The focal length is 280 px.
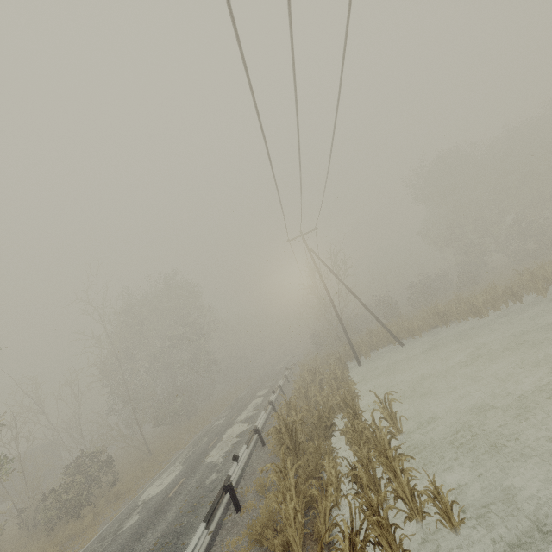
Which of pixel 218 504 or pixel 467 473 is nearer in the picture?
pixel 467 473

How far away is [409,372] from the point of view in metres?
16.4

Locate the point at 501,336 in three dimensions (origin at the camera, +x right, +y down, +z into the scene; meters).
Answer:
(12.14, 3.27, 14.86)

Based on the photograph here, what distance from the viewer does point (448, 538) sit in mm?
5719

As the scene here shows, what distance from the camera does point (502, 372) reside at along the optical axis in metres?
11.4

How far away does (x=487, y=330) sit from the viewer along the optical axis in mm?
16703

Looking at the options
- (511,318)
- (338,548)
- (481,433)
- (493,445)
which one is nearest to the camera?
(338,548)

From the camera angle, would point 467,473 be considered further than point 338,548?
Yes

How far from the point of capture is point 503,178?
33344 millimetres

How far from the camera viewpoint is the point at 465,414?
32.0ft

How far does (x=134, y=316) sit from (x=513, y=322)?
1337 inches

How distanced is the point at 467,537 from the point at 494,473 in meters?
1.96

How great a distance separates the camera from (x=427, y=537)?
5957mm

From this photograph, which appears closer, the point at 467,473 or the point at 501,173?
the point at 467,473

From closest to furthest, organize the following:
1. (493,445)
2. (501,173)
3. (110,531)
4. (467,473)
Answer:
(467,473), (493,445), (110,531), (501,173)

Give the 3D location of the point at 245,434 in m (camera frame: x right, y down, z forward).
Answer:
(-1.89, 9.75, 17.00)

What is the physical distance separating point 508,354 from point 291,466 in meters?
11.0

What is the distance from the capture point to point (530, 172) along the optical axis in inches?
1234

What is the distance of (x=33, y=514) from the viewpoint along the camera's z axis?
17031 millimetres

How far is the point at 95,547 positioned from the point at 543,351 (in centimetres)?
2002
